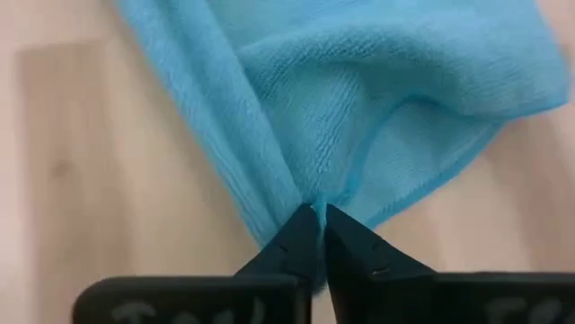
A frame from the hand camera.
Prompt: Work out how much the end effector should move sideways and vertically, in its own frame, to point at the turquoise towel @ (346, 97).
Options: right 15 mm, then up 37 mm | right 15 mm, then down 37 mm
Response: right 15 mm, then up 37 mm

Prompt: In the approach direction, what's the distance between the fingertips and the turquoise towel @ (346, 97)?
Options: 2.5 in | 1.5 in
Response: 1.5 in

